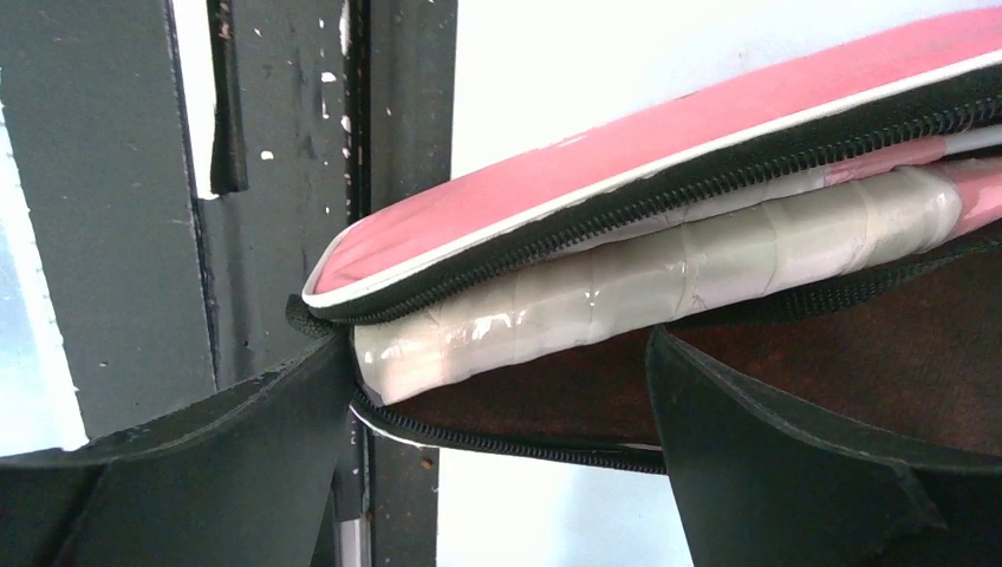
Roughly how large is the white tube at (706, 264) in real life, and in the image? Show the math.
True span ≈ 15.3 cm
Edge pixels: (360, 363), (956, 193)
Span in the image = √((956 - 360)² + (363 - 193)²) = 620 px
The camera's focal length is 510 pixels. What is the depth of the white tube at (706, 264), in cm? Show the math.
Depth = focal length · true span / span in the image = 510 · 15.3 / 620 = 12.6 cm
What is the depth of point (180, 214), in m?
0.199
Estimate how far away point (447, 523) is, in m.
0.279
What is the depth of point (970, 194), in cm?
12.6
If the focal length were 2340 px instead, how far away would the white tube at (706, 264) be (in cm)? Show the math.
Depth = focal length · true span / span in the image = 2340 · 15.3 / 620 = 57.7 cm
